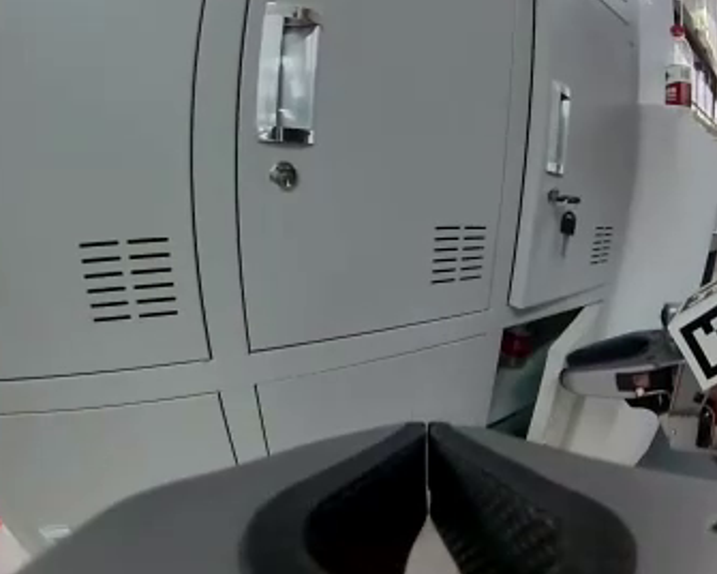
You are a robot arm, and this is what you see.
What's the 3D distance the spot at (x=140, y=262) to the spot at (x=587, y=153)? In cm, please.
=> Around 50.1 centimetres.
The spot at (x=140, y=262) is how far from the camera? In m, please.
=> Looks like 0.222 metres.
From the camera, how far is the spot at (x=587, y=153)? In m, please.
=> Roughly 0.340 metres from the viewpoint.
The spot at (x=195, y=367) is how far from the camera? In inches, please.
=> Roughly 10.2 inches from the viewpoint.
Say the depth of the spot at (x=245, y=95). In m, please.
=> 0.211 metres, roughly.
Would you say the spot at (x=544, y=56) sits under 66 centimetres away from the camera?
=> Yes
